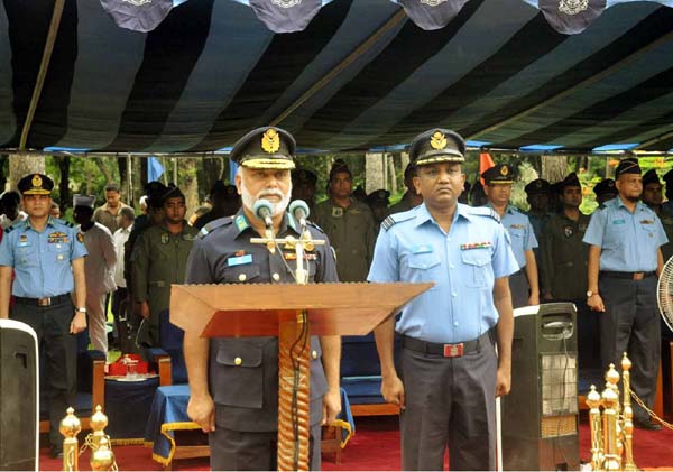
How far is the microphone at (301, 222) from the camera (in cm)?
360.5
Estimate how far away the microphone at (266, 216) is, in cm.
379.6
